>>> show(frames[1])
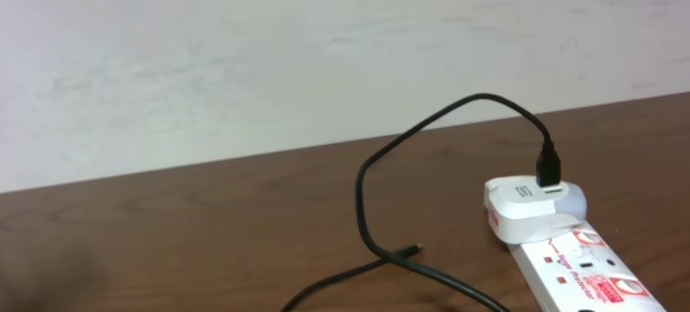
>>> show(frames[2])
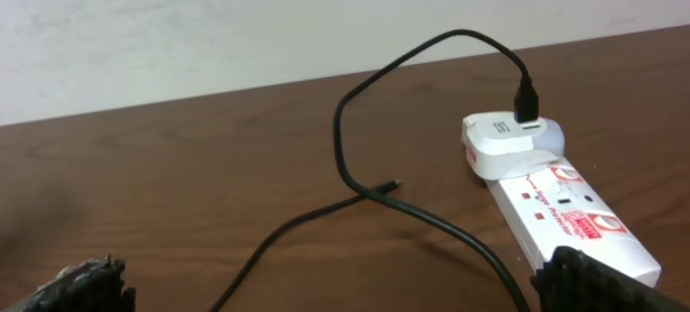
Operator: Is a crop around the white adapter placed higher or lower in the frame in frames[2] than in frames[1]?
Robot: higher
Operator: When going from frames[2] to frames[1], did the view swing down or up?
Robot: up
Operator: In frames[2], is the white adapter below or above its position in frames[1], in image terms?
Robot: above
